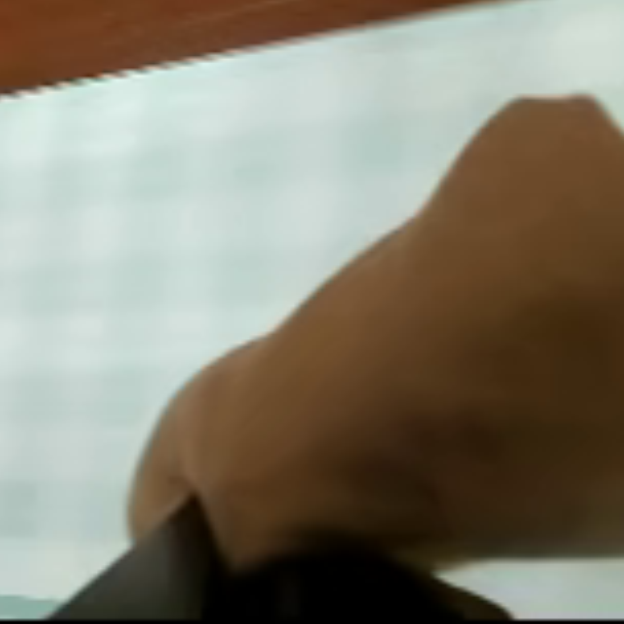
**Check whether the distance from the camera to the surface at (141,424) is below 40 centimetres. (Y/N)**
N

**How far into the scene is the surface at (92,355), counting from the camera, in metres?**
About 0.647 metres from the camera.

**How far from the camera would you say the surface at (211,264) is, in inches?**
The camera is 24.4 inches from the surface at (211,264).

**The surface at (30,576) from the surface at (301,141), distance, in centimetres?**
It's about 34.8 centimetres.

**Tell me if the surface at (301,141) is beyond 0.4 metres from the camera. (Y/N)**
Y

